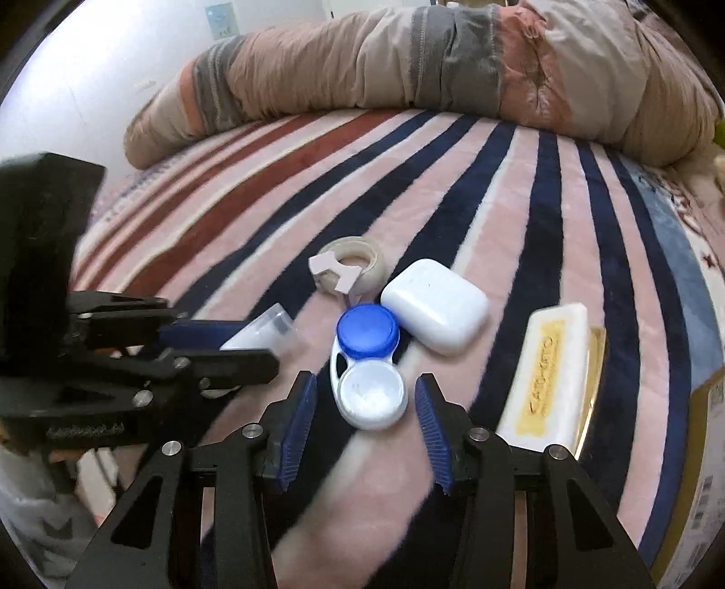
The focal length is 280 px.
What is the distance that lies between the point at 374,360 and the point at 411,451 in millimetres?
43

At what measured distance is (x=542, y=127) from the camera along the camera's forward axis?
317 mm

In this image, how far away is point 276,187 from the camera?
0.882 feet

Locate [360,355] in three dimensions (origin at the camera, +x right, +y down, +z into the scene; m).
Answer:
(-0.001, 0.021, 0.125)

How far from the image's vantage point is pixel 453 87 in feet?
1.087

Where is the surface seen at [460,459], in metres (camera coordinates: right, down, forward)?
(0.028, 0.043, 0.068)

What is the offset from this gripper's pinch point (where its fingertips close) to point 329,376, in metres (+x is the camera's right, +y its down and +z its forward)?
(-0.017, -0.004, 0.003)

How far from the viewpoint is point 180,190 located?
0.346 meters

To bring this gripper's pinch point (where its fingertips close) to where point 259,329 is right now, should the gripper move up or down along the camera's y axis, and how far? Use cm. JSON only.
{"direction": "up", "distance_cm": 2.6}

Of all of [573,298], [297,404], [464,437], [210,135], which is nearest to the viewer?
[464,437]

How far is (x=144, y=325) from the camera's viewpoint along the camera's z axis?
0.119m

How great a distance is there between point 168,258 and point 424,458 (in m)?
0.274

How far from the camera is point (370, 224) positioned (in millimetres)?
200

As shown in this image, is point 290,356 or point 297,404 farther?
point 290,356

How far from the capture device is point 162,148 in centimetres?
54.9

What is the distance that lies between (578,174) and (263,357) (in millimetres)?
371

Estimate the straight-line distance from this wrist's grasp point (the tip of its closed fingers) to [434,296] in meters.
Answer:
0.055

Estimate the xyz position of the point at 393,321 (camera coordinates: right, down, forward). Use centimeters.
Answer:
(1.5, 0.6, 13.3)

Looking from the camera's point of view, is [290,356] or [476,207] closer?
[290,356]

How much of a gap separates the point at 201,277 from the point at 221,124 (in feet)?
2.081

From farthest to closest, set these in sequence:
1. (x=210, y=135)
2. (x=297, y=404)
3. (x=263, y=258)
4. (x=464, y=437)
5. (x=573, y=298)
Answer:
1. (x=210, y=135)
2. (x=263, y=258)
3. (x=573, y=298)
4. (x=297, y=404)
5. (x=464, y=437)

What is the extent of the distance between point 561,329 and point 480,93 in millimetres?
432

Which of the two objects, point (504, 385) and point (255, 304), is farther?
point (255, 304)

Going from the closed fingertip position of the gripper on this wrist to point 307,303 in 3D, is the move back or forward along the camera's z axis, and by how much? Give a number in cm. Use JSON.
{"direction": "forward", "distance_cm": 3.3}

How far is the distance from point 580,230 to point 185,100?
2.696 feet

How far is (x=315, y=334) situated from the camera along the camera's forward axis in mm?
148

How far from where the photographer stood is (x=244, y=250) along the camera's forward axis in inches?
8.13
